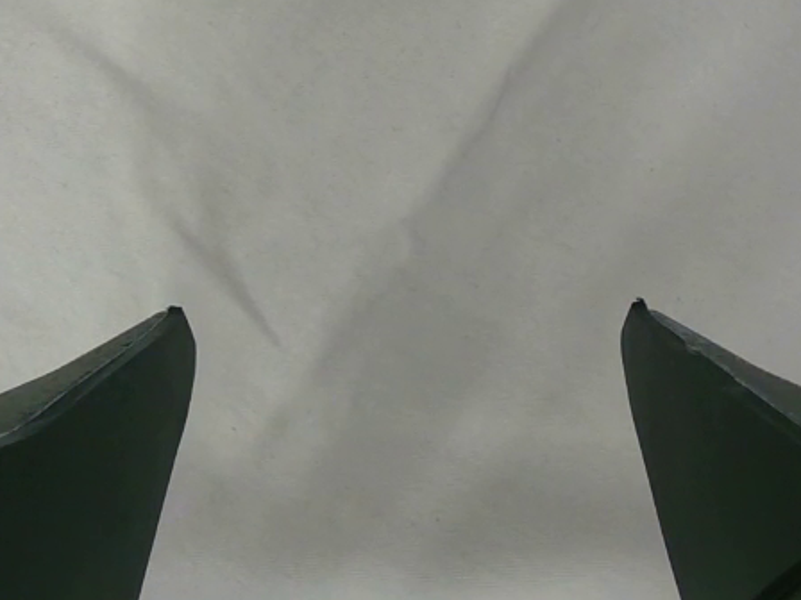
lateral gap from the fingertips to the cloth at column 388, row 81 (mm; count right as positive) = -6
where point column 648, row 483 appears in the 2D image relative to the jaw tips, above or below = below
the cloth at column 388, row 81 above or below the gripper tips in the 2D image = above
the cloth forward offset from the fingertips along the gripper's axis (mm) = 94
